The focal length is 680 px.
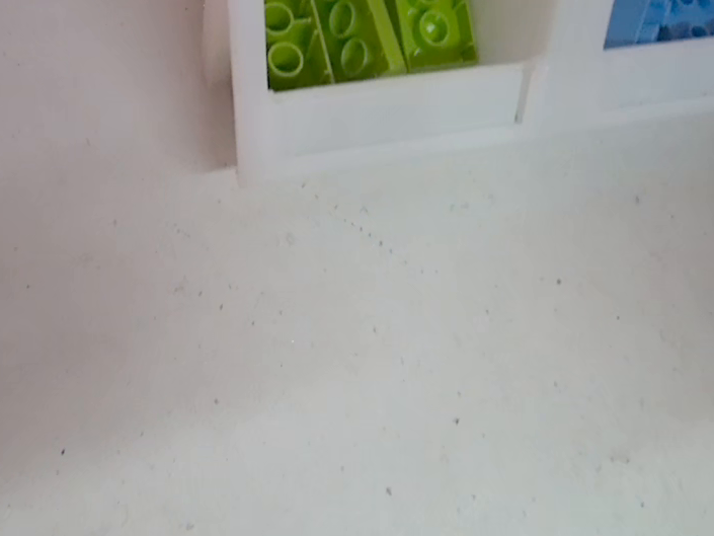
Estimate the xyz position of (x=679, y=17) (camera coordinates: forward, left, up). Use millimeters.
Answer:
(315, -132, 97)

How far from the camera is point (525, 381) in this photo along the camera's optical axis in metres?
0.270

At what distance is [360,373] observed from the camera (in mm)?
253

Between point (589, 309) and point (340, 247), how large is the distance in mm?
104

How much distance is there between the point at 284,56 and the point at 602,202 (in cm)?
14.5

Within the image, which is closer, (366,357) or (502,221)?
(366,357)

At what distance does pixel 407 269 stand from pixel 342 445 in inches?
2.73

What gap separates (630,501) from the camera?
0.267 meters

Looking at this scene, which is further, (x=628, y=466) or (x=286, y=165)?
(x=628, y=466)

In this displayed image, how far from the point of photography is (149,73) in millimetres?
266

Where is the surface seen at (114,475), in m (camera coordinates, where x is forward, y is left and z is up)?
(0.218, 0.083, -0.066)

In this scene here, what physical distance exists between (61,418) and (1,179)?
86mm

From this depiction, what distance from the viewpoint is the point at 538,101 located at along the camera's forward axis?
0.259 metres

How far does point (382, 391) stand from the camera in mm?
253

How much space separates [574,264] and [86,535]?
0.691 ft

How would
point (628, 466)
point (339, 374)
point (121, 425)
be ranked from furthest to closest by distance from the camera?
point (628, 466), point (339, 374), point (121, 425)

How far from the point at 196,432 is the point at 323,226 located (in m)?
0.088

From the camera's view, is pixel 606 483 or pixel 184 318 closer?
pixel 184 318

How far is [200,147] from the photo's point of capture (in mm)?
263

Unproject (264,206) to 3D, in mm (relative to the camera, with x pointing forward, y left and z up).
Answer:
(262, 37, 22)

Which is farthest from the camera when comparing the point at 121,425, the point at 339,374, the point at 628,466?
the point at 628,466

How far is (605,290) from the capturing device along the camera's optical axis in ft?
0.957

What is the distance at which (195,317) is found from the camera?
9.52 inches
